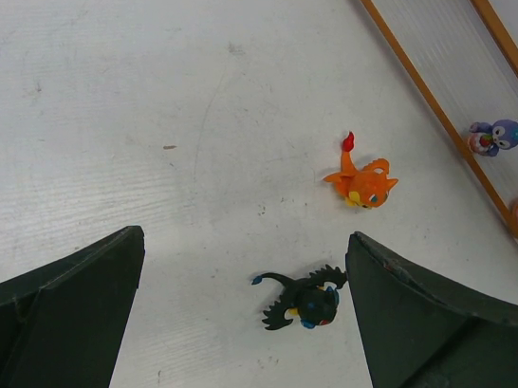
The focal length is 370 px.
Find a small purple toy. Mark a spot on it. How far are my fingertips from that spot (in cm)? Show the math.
Where the fingertips would meet: at (243, 237), depth ≈ 14.9 cm
Small purple toy: at (489, 138), depth ≈ 46.0 cm
Forward = object depth - fingertip depth = 46.0 - 14.9 = 31.1 cm
Right of the fingertips ≈ 29.5 cm
Down from the fingertips ≈ -8.8 cm
Distance = √(forward² + right² + down²) = √(31.1² + 29.5² + (-8.8)²) = 43.8 cm
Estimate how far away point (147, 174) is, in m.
0.352
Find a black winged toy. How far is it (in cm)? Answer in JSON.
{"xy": [305, 297], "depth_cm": 34.6}
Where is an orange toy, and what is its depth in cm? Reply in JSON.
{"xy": [366, 186], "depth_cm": 36.5}
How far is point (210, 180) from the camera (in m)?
0.372
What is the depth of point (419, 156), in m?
0.464
